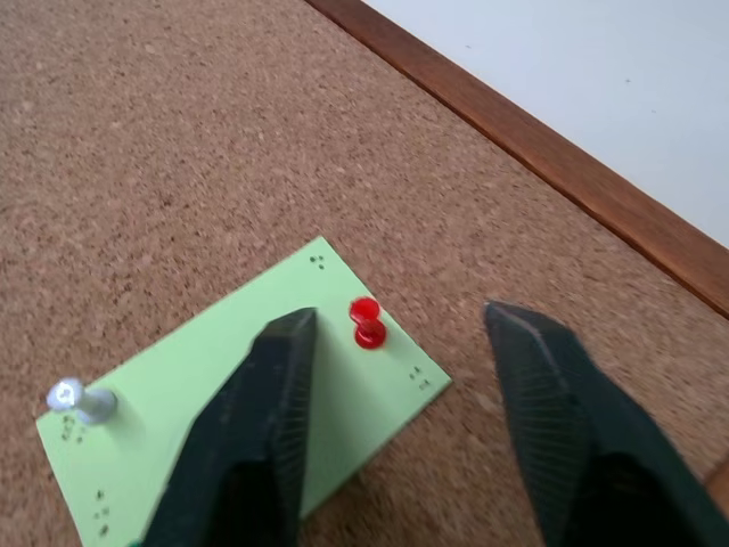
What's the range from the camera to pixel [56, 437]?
9.5 cm
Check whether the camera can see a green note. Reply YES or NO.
YES
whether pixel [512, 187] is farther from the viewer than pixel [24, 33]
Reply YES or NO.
NO
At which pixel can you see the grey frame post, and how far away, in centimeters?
not in frame
